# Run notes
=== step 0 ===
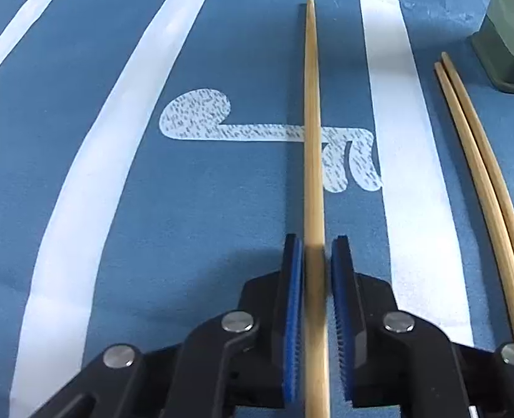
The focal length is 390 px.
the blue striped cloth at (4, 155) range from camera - 15.7 cm
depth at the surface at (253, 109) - 16.7 cm
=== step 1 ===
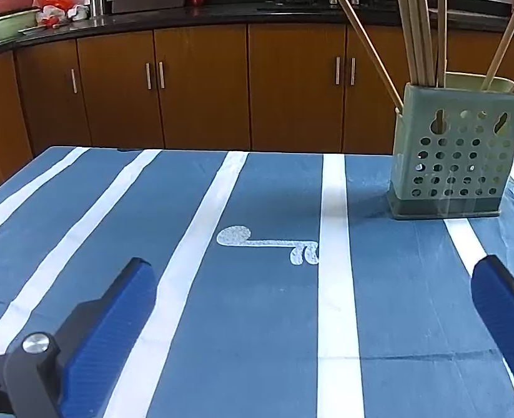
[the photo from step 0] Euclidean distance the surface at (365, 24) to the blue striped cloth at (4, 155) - 21.3 cm
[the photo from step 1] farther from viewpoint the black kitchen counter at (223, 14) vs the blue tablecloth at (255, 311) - the black kitchen counter
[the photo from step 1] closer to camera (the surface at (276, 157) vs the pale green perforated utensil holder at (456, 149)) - the pale green perforated utensil holder at (456, 149)
